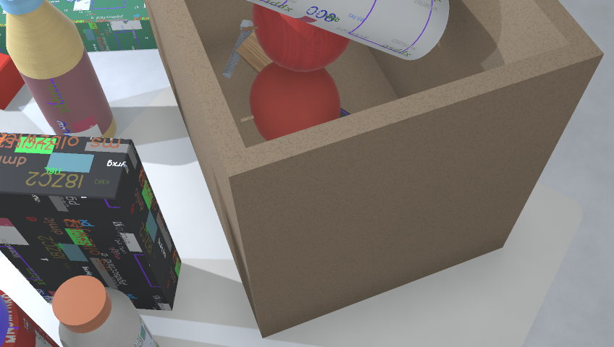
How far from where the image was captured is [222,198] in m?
0.398

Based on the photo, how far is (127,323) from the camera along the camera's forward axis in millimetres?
399

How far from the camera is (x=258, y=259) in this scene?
378 mm

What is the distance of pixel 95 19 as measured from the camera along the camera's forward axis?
0.609 metres

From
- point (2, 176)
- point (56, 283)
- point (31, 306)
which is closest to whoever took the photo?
point (2, 176)

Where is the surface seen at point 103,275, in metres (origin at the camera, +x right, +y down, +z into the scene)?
(-0.137, 0.069, 0.449)

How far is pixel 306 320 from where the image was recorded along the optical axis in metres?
0.489

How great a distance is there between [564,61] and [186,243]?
12.49 inches

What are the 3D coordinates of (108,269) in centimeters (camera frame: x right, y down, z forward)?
(-13.1, 6.3, 43.9)

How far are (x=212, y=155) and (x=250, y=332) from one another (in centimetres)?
18.2

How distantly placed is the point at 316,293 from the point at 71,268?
0.540 feet

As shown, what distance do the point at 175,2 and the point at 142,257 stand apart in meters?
0.161

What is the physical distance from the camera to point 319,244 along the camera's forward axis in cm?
39.3

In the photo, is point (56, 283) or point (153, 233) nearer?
point (153, 233)

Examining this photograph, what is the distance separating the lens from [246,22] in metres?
0.570

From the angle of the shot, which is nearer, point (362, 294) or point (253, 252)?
point (253, 252)

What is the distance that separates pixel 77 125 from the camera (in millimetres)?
543
